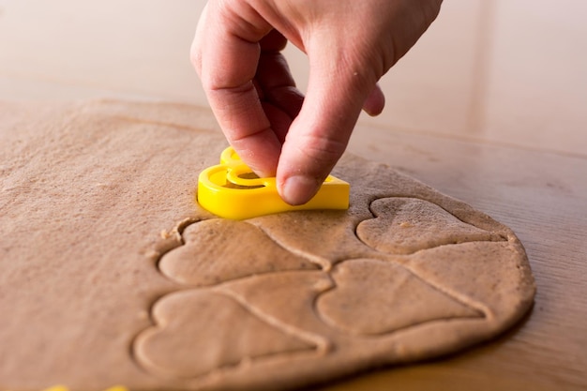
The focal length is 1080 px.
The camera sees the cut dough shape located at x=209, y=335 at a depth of 0.337 m.
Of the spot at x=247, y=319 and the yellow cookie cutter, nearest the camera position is the spot at x=247, y=319.
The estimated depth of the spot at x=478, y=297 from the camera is 0.368 m.
